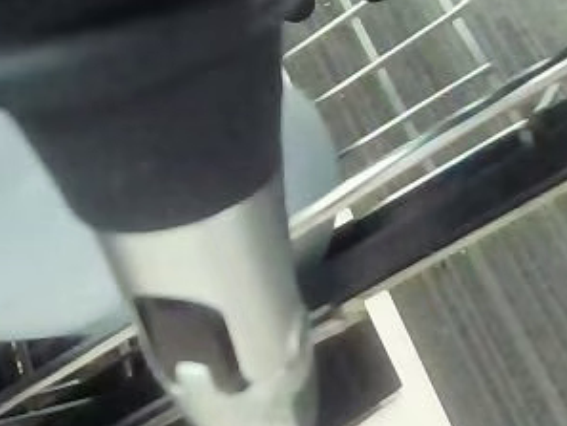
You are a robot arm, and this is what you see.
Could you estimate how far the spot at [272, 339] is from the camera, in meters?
About 0.083 m
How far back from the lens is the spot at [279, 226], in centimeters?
About 7.7 cm
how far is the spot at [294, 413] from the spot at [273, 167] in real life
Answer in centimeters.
About 4.4 cm
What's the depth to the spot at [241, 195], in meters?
About 0.068 m
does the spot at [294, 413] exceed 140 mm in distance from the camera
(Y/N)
N
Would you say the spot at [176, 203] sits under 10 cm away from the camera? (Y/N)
Y
